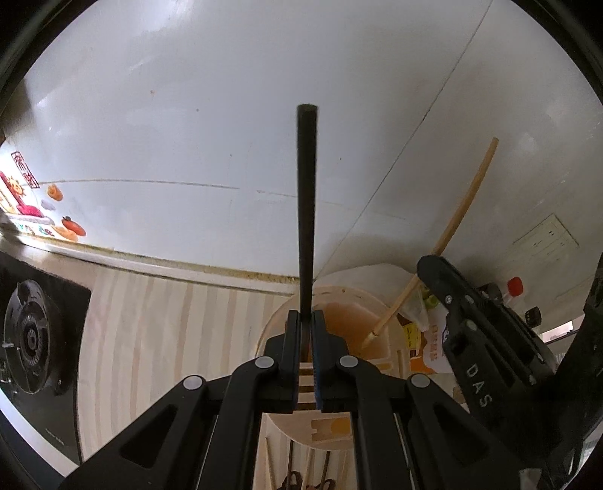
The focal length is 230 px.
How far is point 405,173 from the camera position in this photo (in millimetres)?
192

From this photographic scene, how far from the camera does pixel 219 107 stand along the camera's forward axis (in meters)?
0.133

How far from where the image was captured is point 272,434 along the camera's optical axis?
271mm

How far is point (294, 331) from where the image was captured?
0.099 meters

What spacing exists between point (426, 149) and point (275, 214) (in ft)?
0.535

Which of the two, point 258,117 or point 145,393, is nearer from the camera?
point 258,117

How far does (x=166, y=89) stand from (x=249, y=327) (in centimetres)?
32.6

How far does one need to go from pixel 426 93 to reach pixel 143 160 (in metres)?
0.247

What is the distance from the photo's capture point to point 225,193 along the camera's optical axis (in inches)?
8.22

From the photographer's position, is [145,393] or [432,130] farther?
[145,393]

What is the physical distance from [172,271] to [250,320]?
151mm

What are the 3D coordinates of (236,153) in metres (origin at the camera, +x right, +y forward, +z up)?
(-0.060, 0.171, 0.086)

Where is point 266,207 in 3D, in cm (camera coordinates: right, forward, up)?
(-4.4, 22.9, 5.1)

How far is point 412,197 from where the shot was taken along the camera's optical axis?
0.217 meters

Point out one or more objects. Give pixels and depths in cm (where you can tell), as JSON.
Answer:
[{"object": "white tiled wall", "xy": [264, 113], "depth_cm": 14.2}, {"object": "cream plastic utensil holder", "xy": [392, 339]}, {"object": "wooden chopstick", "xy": [452, 226]}, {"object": "black chopstick", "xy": [306, 196]}, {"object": "striped countertop", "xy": [158, 339], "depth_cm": 29.1}, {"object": "gas stove burner", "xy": [30, 336]}]

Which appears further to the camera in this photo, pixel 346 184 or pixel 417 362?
pixel 417 362

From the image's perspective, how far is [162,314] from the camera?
12.21 inches

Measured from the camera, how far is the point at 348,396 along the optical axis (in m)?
0.065
